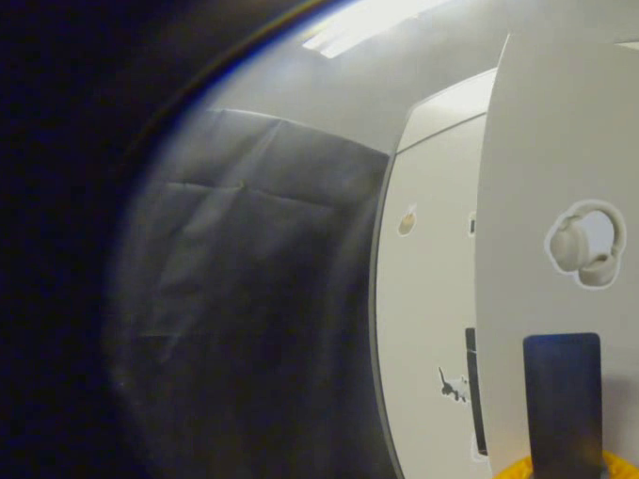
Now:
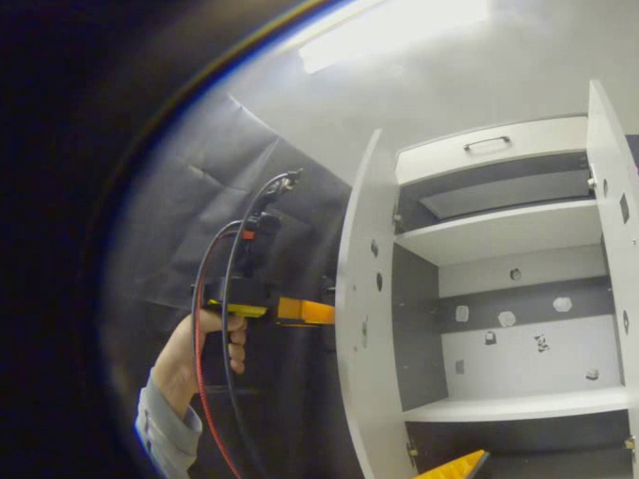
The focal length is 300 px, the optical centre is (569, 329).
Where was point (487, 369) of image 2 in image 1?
hidden
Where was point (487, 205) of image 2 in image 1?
hidden
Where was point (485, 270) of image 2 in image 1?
hidden
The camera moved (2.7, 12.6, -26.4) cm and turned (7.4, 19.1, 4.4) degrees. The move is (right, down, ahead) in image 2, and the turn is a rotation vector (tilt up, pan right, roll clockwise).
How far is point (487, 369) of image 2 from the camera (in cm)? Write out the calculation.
In image 1: hidden, so can't triangulate
Depth: about 81.2 cm
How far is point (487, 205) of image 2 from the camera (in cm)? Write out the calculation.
In image 1: hidden, so can't triangulate
Depth: about 76.6 cm
